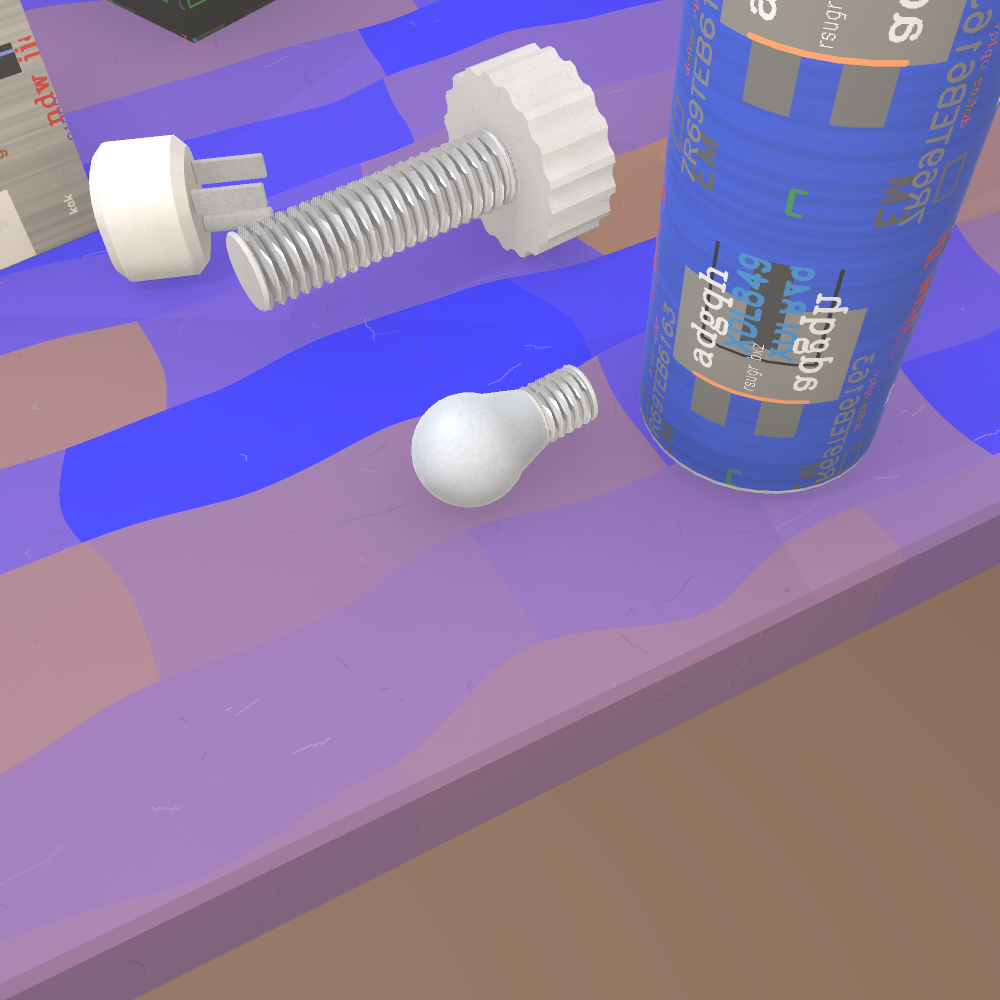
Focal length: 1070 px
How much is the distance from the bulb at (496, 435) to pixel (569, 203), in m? Approximately 0.074 meters
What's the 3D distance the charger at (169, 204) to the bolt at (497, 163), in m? Approximately 0.079 meters
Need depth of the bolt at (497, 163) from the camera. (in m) Approximately 0.258 meters
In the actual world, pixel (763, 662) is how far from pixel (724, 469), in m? Approximately 0.042 meters
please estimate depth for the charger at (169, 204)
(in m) Approximately 0.257 meters
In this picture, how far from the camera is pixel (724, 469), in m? Approximately 0.225 meters
